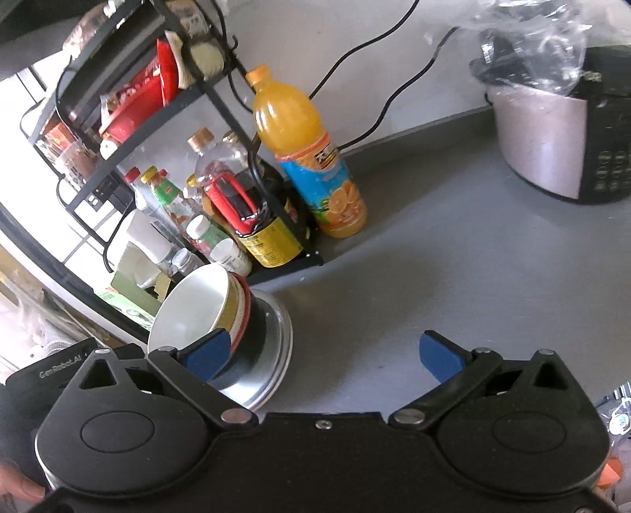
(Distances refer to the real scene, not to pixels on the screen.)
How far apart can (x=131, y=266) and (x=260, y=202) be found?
38.5 cm

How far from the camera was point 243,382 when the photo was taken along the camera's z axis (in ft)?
1.071

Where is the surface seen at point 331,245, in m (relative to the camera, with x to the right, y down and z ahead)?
(0.015, -0.027, 0.479)

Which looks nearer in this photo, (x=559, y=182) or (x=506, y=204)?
(x=559, y=182)

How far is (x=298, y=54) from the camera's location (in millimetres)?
407

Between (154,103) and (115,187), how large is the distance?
331mm

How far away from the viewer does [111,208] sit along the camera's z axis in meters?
0.647

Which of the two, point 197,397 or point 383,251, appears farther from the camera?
point 383,251

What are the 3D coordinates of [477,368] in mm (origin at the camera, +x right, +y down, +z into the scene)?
(46, 31, 74)

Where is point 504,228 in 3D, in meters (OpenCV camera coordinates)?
(0.244, -0.045, 0.339)

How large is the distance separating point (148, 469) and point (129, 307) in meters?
0.568

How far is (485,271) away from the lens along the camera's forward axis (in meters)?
0.317

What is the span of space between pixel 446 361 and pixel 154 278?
604mm

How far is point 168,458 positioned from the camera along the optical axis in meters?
0.040

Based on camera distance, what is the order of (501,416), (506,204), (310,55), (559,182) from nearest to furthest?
(501,416), (559,182), (506,204), (310,55)

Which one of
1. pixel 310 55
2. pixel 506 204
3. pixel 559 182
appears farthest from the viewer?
pixel 310 55

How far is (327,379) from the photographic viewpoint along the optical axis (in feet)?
1.064

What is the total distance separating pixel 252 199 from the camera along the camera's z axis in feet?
1.322

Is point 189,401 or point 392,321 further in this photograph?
point 392,321

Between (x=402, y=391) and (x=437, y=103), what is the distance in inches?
19.38

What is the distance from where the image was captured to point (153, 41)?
0.319 meters

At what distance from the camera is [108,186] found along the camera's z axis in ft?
1.694

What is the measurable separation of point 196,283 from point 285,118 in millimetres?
249
